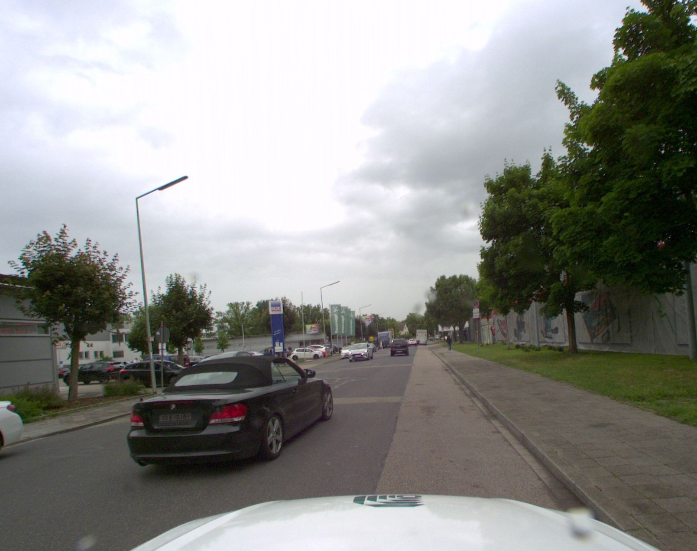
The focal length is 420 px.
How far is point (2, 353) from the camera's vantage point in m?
17.8

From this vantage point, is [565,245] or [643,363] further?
[643,363]

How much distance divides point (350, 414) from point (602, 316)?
16423mm

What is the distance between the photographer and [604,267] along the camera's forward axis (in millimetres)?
9799

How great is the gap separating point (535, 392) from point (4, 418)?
1041 cm

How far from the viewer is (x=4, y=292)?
18.3 m

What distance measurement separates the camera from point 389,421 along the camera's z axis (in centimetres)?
740

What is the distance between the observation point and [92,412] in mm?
13850

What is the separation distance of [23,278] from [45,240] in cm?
160

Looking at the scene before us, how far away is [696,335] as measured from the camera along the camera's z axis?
12.5 metres

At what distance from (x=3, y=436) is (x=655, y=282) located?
13667 mm

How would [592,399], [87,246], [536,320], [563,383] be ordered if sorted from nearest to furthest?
[592,399] → [563,383] → [87,246] → [536,320]

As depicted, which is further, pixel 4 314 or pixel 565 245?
pixel 4 314

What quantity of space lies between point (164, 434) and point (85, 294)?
14766mm

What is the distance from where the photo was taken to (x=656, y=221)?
9088mm

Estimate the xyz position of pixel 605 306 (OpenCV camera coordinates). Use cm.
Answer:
(1218, 141, 1882)

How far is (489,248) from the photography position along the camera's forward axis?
730 inches

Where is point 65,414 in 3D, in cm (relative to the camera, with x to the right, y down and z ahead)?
(-902, 446, 1382)

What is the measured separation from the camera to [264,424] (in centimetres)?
530

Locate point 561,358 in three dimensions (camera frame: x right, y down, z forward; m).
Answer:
(8.82, 3.35, 16.32)

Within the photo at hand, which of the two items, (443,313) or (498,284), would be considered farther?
(443,313)

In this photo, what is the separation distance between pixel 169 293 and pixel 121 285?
9255 mm

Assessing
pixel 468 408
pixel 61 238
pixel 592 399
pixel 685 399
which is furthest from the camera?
pixel 61 238
